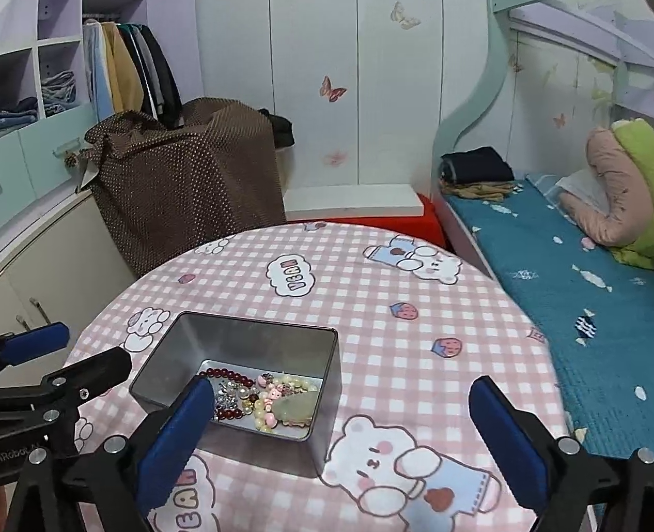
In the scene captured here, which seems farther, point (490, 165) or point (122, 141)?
point (490, 165)

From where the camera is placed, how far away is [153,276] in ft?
1.454

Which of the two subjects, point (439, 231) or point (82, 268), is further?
point (439, 231)

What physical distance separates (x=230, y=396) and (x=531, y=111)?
178.4 centimetres

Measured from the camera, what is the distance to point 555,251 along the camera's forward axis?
927 millimetres

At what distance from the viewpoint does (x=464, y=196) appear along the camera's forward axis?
1.282 m

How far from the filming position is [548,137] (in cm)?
131.6

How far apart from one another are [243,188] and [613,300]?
48.78 inches

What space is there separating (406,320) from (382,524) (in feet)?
0.693

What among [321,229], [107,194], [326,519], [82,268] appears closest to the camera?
[326,519]

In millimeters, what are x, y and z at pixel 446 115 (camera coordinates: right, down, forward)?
(572, -745, 1359)

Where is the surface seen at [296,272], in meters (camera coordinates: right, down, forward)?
(-0.040, 0.008, 0.422)

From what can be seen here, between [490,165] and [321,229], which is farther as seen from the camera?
[490,165]

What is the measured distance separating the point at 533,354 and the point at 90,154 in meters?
1.182

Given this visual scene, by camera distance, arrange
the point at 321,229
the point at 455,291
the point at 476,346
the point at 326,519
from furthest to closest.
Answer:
the point at 321,229, the point at 455,291, the point at 476,346, the point at 326,519

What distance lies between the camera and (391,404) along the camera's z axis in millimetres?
246

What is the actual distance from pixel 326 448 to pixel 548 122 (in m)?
1.831

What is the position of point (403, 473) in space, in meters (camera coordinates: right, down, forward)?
(0.055, 0.151, 0.193)

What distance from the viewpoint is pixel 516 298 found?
0.764 metres

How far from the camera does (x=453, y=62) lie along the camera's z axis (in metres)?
1.204

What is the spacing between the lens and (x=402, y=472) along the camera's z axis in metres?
0.194

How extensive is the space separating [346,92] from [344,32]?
11.98 inches

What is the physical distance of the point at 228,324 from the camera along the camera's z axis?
257mm
